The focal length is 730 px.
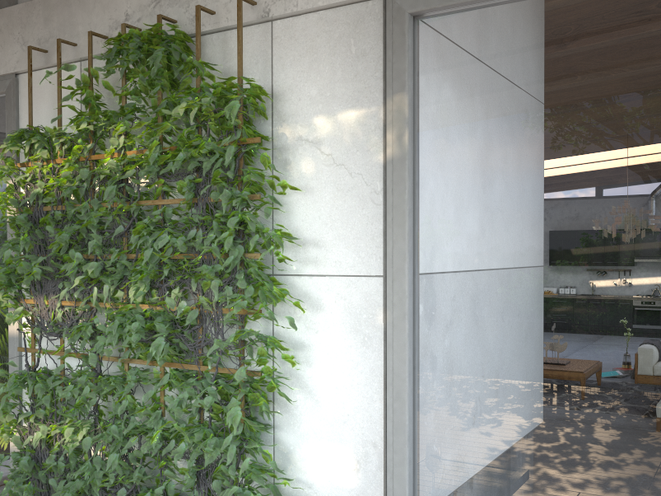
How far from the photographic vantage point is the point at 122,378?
9.80 ft

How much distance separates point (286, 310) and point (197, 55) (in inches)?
40.7

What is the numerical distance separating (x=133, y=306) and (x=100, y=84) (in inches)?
42.1

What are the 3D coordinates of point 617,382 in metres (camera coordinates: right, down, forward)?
(0.85, 0.40, 2.20)

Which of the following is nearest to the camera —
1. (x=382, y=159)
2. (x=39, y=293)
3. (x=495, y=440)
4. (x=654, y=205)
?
(x=654, y=205)

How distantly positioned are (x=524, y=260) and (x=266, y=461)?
1.19 m

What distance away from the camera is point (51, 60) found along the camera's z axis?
3377mm

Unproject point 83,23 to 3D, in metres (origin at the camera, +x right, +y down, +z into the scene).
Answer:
(-1.11, -1.01, 3.27)

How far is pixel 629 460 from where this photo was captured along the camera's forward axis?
2.18 m

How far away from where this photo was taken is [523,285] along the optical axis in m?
2.34

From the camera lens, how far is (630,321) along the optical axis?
7.17 ft

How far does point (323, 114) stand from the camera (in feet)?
8.81

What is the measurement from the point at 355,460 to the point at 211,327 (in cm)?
73

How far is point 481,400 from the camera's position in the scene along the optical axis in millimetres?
2404

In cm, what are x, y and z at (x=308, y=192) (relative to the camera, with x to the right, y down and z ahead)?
(-8, -21, 272)

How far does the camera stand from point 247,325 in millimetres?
2852

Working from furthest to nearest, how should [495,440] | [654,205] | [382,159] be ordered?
[382,159], [495,440], [654,205]

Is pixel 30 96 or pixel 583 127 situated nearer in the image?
pixel 583 127

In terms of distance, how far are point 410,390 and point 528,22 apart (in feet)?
4.11

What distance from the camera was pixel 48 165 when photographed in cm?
319

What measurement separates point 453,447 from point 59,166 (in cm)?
205

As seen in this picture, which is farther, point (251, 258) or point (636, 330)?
point (251, 258)

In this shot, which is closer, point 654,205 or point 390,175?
point 654,205
